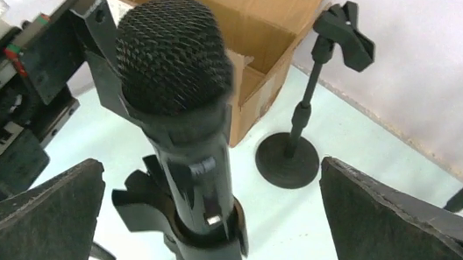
forward distance from the jaw tips along the tool axis to the black microphone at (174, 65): 2 centimeters
the black microphone lateral side relative to the gripper: left
